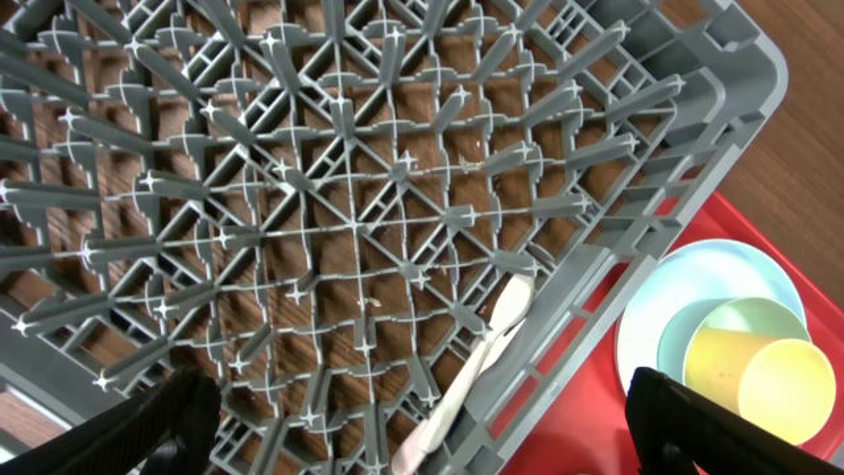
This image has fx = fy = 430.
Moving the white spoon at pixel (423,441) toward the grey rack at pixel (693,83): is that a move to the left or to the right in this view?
right
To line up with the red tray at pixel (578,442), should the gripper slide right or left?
right
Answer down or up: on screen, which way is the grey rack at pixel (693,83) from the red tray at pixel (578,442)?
up
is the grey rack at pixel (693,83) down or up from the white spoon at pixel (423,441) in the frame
up
